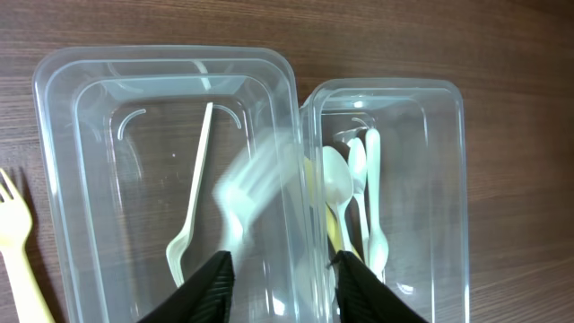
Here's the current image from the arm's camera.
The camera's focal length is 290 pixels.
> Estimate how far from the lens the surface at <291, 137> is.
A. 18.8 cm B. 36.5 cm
A
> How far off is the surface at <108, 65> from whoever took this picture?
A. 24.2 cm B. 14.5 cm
B
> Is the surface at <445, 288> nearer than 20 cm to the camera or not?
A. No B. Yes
A
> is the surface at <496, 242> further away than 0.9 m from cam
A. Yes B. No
B
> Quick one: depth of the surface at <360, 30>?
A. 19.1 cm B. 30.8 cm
B
